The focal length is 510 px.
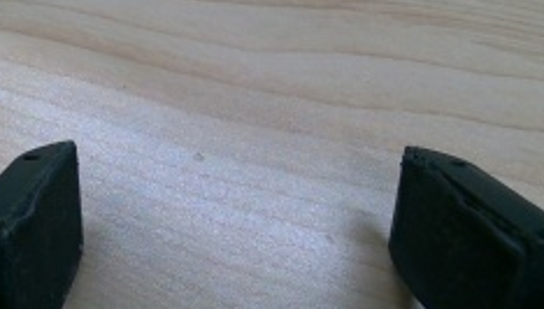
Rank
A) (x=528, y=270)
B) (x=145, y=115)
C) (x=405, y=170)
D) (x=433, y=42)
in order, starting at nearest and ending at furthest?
(x=528, y=270), (x=405, y=170), (x=145, y=115), (x=433, y=42)

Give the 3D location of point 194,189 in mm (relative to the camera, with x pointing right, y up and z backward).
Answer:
(-17, -8, -109)

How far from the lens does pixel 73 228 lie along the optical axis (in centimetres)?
8.5

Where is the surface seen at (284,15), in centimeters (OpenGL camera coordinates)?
(0.3, 3.8, -13.9)

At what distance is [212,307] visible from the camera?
9.7 centimetres

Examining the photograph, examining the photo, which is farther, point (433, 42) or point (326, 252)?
point (433, 42)

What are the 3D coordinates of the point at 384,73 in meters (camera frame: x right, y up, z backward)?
(0.028, 0.021, -0.134)

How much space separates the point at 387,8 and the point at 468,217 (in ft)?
0.275

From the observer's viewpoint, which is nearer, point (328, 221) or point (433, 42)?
point (328, 221)

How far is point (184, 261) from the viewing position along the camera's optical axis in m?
0.101

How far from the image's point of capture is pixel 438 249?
0.278 feet

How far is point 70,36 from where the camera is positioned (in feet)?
0.412

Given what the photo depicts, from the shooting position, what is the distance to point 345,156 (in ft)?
0.392

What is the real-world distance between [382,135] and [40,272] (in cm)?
8.3

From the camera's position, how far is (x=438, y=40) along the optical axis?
142 millimetres

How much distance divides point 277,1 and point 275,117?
0.127 ft

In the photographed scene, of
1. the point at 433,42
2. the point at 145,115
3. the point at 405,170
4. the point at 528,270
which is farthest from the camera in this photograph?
the point at 433,42

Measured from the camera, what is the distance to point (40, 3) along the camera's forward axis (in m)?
0.129

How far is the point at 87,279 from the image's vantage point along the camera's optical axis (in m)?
0.096

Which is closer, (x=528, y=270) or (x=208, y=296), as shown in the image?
(x=528, y=270)

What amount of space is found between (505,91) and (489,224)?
73 millimetres

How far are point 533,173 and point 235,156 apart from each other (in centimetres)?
6.8
